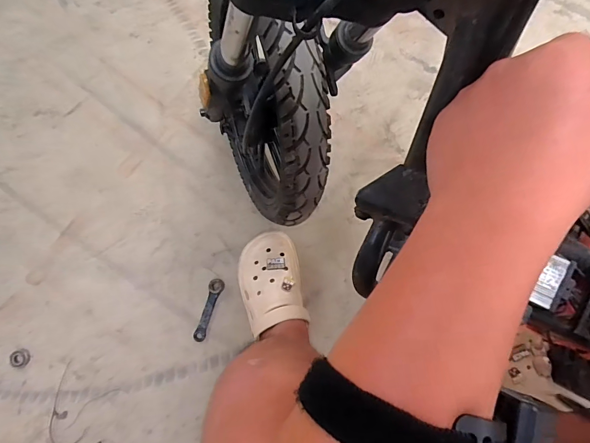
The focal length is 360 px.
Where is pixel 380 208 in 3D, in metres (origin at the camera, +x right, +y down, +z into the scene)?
(0.064, -0.010, 0.270)

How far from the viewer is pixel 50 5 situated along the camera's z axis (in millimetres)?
782

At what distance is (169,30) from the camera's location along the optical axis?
0.788 metres

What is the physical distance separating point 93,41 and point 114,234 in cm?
41.9

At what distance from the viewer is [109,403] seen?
0.695 m

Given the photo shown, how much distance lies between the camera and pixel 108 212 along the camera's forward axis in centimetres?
74.2

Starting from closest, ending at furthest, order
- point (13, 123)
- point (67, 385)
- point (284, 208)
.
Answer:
point (284, 208)
point (67, 385)
point (13, 123)

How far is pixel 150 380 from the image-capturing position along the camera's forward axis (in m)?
0.706

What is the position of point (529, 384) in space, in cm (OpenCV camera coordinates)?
(41.0, 28.4, 63.4)

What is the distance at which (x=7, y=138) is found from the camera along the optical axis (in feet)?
2.493

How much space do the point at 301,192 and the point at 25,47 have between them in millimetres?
746

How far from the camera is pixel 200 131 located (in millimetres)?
756

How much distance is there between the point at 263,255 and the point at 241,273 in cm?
6.1

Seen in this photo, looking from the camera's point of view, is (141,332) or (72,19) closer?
(141,332)

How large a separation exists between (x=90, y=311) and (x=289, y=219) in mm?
475

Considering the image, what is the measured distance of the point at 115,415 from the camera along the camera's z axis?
2.296ft

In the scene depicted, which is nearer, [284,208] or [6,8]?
[284,208]

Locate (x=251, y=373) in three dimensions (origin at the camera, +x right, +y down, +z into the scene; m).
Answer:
(-0.032, 0.111, 0.265)

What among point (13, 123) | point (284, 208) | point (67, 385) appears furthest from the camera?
point (13, 123)

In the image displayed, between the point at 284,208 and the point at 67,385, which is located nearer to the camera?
the point at 284,208

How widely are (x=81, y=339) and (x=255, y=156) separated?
492 mm

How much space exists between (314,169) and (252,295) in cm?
31.9

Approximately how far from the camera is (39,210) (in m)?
0.725
